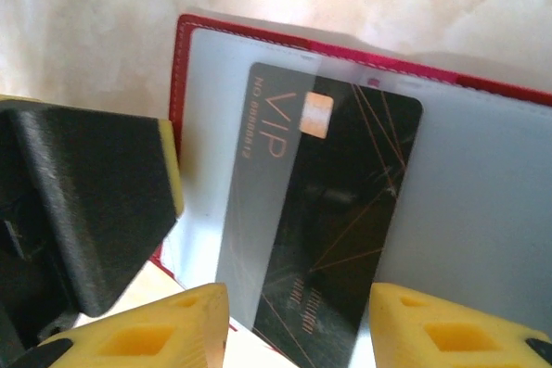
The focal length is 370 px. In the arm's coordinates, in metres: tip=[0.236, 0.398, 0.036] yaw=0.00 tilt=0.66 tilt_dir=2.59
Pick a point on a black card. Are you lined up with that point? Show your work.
Black card: pixel (315, 234)
Going straight down, the gripper lands at: (327, 279)
Error right in the picture ≈ -0.004 m
Error up in the picture ≈ 0.013 m
Picture right, in the arm's axes = (cos(yaw), sin(yaw)) = (cos(0.00), sin(0.00)) = (1.000, 0.000)
Picture up, in the arm's axes = (-sin(yaw), cos(yaw)) = (0.000, 1.000)
Move = error right × picture right + error up × picture up = -0.004 × (1.000, 0.000) + 0.013 × (0.000, 1.000) = (-0.004, 0.013) m
Goal = tip + move = (0.236, 0.398) + (-0.004, 0.013) = (0.232, 0.411) m
Distance to move = √((-0.004)² + 0.013²) = 0.014 m
Lined up (within 0.02 m)? 0.014 < 0.02, so yes
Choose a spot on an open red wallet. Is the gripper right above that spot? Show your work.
Open red wallet: pixel (278, 35)
Going straight down, the gripper lands at: (327, 279)
Error right in the picture ≈ -0.023 m
Error up in the picture ≈ 0.073 m
Picture right, in the arm's axes = (cos(yaw), sin(yaw)) = (cos(0.00), sin(0.00)) = (1.000, 0.000)
Picture up, in the arm's axes = (-sin(yaw), cos(yaw)) = (0.000, 1.000)
Move = error right × picture right + error up × picture up = -0.023 × (1.000, 0.000) + 0.073 × (0.000, 1.000) = (-0.023, 0.073) m
Goal = tip + move = (0.236, 0.398) + (-0.023, 0.073) = (0.213, 0.471) m
Distance to move = √((-0.023)² + 0.073²) = 0.077 m
Lined up (within 0.02 m)? 0.077 ≥ 0.02, so no
